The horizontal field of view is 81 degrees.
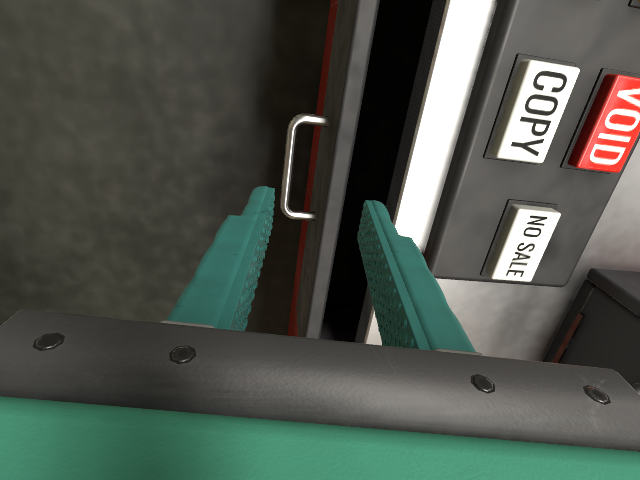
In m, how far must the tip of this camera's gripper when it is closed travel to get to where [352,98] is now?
0.138

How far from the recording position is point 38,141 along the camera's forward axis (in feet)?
3.479

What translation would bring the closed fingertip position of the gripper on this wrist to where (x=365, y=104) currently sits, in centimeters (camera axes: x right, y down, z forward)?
(5.0, -13.0, 19.2)

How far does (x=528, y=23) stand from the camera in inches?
8.87

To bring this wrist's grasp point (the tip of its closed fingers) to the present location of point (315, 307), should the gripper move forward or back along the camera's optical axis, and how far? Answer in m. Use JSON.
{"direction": "forward", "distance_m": 0.180}

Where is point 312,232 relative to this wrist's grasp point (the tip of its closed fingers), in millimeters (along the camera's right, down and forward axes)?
(-7, 6, 208)

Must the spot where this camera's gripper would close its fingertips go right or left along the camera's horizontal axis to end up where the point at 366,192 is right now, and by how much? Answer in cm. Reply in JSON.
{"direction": "right", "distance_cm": 5.7}

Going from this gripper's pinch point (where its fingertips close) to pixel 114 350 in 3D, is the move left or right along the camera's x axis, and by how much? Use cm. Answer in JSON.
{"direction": "left", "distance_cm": 3.6}

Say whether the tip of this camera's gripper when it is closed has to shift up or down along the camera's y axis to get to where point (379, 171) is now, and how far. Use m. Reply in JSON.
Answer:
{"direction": "up", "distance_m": 0.065}

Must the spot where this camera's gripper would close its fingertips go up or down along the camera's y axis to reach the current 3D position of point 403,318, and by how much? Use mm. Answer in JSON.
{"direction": "down", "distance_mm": 38}

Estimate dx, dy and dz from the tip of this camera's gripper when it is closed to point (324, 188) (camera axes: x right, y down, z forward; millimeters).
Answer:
(6, -34, 147)

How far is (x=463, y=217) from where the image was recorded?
28.0 cm

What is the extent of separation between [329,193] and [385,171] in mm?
127

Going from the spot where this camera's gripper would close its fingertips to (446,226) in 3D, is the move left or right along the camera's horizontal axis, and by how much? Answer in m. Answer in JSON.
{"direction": "right", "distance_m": 0.097}

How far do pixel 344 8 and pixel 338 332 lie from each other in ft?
1.136

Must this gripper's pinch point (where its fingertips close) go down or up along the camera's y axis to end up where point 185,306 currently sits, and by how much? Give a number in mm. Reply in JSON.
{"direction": "down", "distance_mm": 32}

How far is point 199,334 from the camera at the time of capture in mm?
76

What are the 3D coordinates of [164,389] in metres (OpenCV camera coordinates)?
(-0.026, 0.025, 0.063)

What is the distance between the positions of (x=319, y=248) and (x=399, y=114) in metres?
0.176

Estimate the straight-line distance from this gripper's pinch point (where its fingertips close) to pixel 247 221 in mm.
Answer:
61
